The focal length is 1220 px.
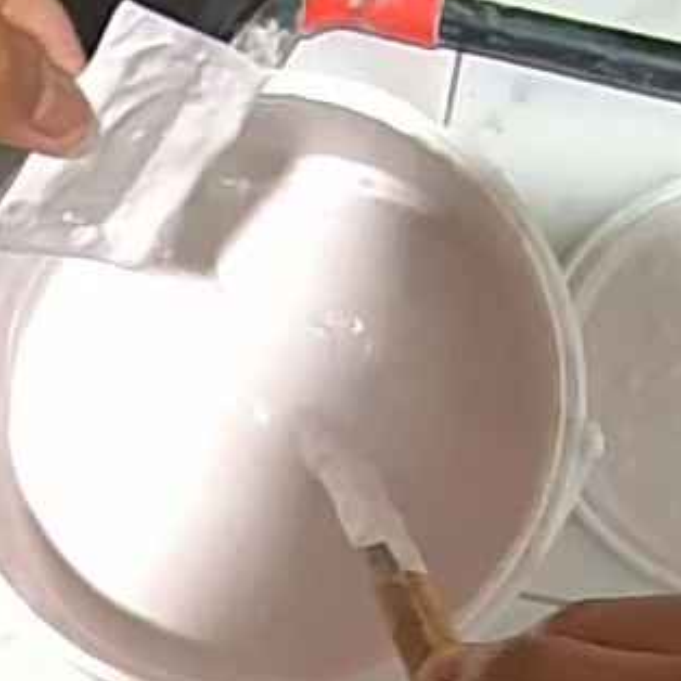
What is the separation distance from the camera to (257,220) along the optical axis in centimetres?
40.2

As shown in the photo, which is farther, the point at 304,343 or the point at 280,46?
the point at 280,46

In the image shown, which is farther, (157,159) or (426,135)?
(426,135)

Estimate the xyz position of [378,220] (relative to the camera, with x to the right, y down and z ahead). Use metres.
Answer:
(0.012, -0.039, 0.394)

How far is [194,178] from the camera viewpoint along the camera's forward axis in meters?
0.284

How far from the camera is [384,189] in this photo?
0.396m

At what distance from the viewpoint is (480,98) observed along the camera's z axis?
0.540m

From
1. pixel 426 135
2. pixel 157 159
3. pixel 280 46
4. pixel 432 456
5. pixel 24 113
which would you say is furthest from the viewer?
pixel 280 46

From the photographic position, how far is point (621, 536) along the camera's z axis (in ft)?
1.626

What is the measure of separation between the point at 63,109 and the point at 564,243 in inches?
12.69

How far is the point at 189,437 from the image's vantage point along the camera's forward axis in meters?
0.380

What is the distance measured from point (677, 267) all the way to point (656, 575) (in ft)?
0.426

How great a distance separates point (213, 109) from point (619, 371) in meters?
0.281

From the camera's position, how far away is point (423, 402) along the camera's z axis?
386mm

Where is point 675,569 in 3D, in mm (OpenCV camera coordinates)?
(137, 93, 486)

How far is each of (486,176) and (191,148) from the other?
95mm

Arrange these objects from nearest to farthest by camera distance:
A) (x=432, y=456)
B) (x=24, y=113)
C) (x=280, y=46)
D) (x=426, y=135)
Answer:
(x=24, y=113) → (x=426, y=135) → (x=432, y=456) → (x=280, y=46)

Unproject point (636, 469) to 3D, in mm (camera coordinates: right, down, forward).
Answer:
(123, 54, 500)

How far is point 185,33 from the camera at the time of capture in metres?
0.249

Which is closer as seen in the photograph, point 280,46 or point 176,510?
point 176,510

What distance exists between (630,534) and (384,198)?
0.631 ft

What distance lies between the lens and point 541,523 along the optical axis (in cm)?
32.2
